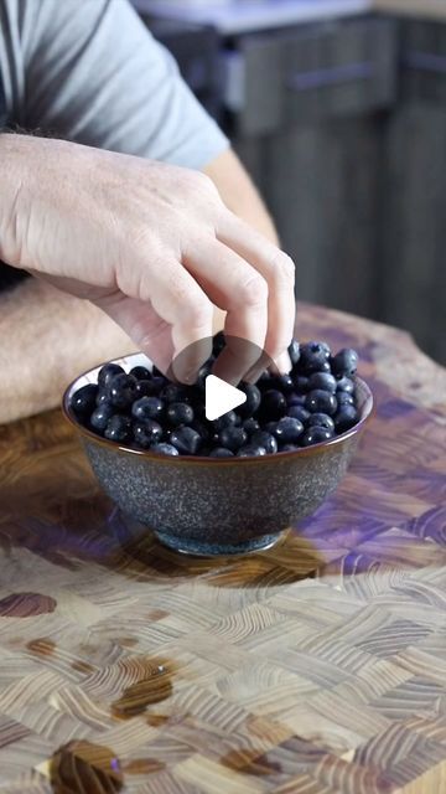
the bowl foot base located at (218, 547) length estimate = 0.064 m.
the pile of blueberries located at (237, 429) long side = 0.139 m.
the pile of blueberries located at (237, 429) depth estimate = 0.975 m.
true length of the bowl rim located at (208, 459) = 0.144 m.
